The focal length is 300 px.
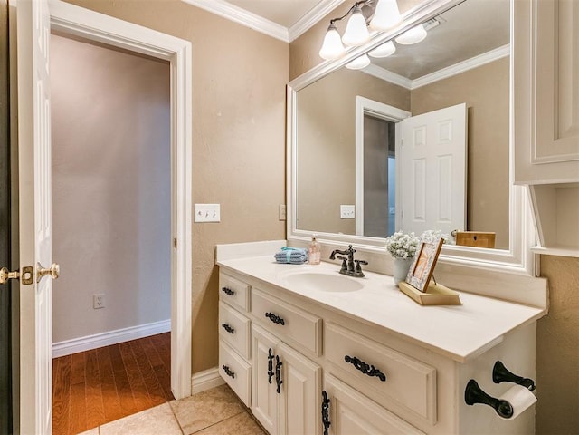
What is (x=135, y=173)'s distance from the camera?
8.47 feet

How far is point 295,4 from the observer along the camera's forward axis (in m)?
1.88

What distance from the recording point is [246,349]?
154 centimetres

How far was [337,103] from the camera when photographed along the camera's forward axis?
6.25 feet

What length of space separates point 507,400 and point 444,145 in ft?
3.18

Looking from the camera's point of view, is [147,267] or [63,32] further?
[147,267]

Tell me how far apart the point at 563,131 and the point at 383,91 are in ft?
3.32

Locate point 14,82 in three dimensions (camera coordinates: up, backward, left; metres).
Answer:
(0.48, -1.08, 0.99)

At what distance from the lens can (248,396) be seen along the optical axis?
4.99ft

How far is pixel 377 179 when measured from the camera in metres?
1.66

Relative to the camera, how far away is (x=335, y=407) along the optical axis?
40.9 inches

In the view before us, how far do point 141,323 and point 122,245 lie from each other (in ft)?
2.33

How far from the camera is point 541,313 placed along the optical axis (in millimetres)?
981

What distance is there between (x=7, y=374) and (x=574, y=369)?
6.41 ft

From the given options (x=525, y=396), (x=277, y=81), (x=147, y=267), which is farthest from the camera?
(x=147, y=267)

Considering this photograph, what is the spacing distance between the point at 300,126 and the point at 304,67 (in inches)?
15.4

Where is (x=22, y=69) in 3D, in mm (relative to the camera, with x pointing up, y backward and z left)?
(459, -933, 829)

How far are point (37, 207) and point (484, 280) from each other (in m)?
1.61

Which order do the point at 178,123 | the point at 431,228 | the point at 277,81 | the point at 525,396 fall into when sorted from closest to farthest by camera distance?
1. the point at 525,396
2. the point at 431,228
3. the point at 178,123
4. the point at 277,81

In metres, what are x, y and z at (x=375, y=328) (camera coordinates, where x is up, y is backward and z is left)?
(-0.33, -0.89, -0.26)

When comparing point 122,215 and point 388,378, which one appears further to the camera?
point 122,215

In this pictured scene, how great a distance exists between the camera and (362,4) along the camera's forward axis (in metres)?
1.57

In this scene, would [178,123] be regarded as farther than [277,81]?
No
